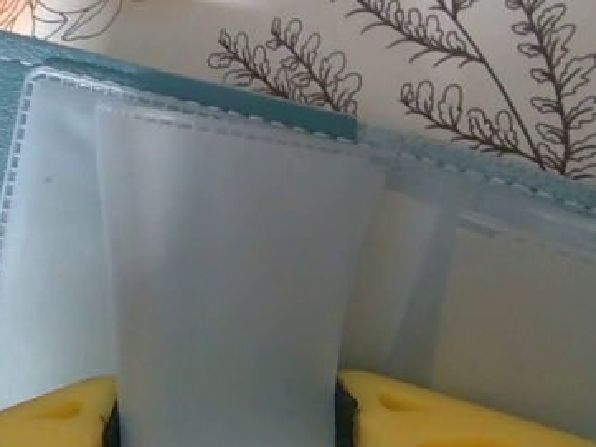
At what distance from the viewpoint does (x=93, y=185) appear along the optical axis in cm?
9.3

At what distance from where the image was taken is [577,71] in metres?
0.082

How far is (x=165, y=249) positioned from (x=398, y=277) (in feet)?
0.106

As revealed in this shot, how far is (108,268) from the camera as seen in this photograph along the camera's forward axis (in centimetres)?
9.3

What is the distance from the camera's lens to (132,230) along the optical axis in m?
0.090

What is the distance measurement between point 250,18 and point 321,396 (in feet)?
0.186

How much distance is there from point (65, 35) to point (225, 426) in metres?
0.070

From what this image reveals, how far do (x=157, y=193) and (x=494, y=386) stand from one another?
2.04 inches

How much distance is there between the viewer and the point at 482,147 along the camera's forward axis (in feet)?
0.287

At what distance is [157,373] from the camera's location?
3.71 inches

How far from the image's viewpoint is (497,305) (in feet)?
0.290

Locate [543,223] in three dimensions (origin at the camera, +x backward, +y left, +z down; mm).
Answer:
(-85, -31, 0)

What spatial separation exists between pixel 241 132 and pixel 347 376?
0.117 feet

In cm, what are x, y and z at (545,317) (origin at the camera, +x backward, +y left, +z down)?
(-8.7, -3.1, 1.2)

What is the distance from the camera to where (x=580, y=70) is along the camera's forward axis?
0.269ft

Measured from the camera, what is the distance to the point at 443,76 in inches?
3.45

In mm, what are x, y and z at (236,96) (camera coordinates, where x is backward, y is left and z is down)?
(-88, 9, -18)
